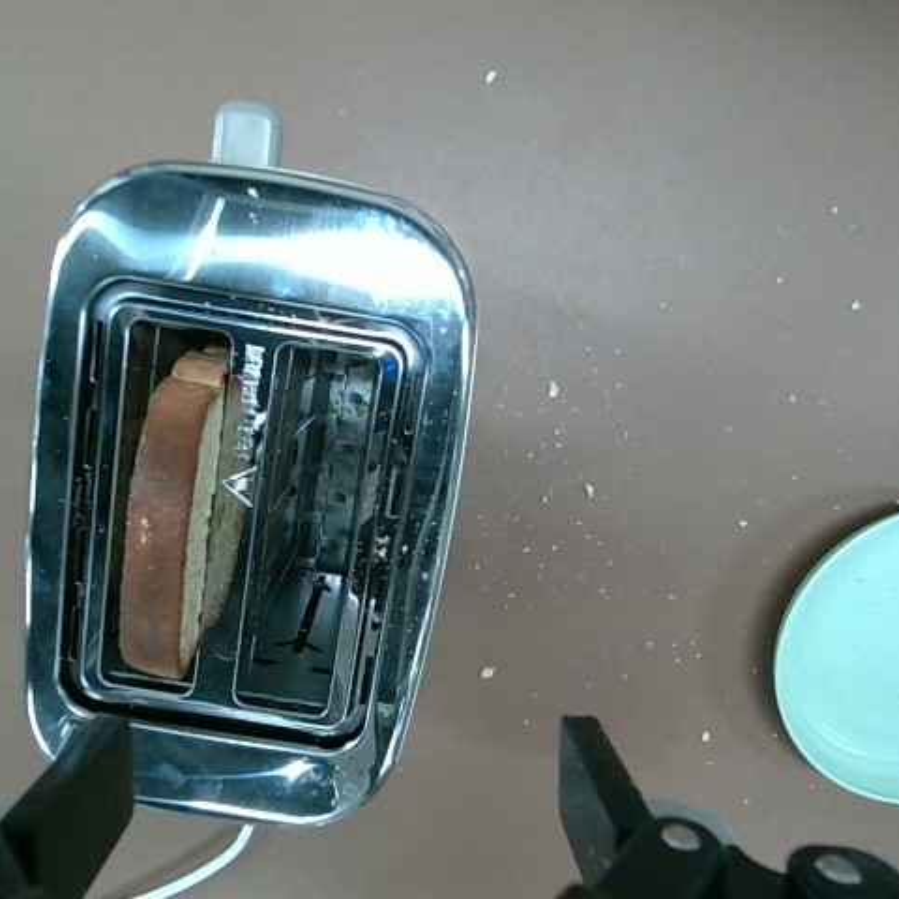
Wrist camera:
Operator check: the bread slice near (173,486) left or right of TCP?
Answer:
Left
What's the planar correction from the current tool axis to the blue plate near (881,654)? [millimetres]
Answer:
Right by 320 mm, down by 88 mm
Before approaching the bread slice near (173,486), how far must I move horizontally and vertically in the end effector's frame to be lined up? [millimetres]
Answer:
Left by 55 mm, up by 49 mm
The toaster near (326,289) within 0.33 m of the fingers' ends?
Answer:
Yes
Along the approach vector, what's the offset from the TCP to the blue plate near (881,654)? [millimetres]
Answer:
287 mm
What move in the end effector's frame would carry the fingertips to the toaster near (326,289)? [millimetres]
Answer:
Left by 12 mm, up by 111 mm, forward by 89 mm
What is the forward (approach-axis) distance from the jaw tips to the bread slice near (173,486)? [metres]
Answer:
0.055 m
